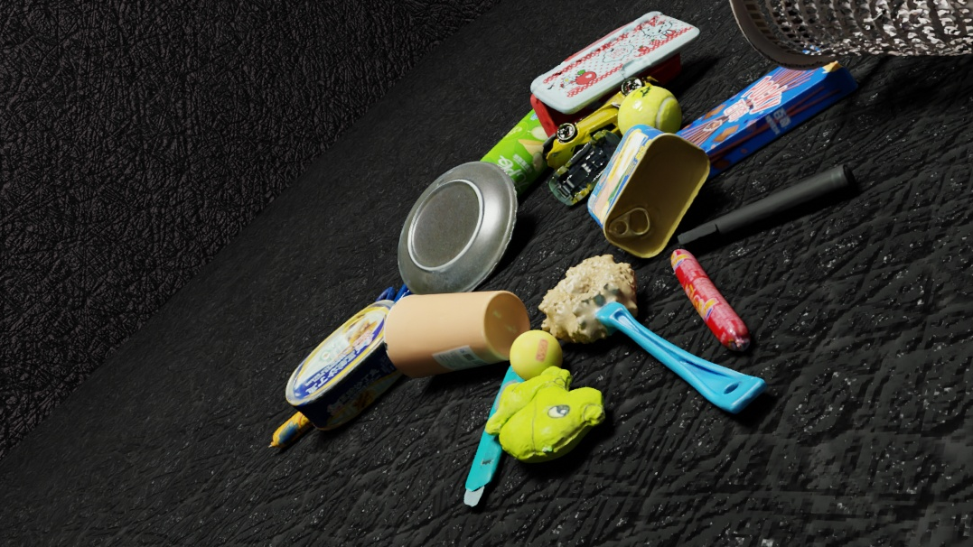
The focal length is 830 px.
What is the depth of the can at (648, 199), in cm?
70.6
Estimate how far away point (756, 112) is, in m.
0.73
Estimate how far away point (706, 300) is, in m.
0.56
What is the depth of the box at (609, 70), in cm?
96.5
